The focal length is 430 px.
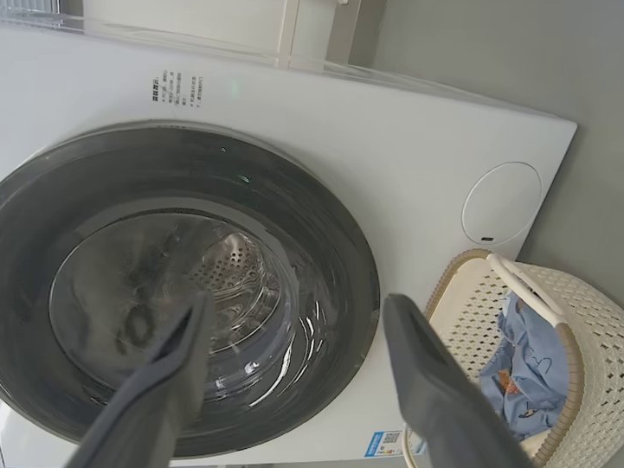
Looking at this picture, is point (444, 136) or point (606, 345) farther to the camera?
point (444, 136)

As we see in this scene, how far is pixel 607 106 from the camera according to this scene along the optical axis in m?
0.50

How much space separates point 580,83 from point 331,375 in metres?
0.47

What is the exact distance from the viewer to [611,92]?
49.4 cm

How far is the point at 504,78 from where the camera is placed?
26.16 inches

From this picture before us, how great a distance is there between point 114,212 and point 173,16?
2.808 ft

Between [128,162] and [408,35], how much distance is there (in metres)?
0.80

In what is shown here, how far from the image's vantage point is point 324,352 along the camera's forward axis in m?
0.54

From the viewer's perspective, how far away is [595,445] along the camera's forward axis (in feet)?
1.32

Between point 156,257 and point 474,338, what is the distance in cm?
42.9

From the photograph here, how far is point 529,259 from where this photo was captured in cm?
58.6

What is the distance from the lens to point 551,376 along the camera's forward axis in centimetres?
44.2

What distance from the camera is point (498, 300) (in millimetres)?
559

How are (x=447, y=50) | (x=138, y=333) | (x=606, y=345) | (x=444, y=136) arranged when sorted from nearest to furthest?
(x=606, y=345) < (x=444, y=136) < (x=138, y=333) < (x=447, y=50)

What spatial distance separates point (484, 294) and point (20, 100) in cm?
54.4

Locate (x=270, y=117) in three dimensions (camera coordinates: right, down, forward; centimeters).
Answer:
(-4.1, -11.4, 41.9)

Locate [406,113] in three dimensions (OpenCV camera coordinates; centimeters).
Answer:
(9.6, -12.3, 44.9)

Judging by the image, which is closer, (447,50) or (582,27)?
(582,27)

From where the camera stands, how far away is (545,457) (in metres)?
0.38

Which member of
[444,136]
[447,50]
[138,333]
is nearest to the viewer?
[444,136]

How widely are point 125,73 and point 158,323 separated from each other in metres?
0.33

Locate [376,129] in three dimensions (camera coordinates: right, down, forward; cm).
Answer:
(6.5, -10.8, 45.1)
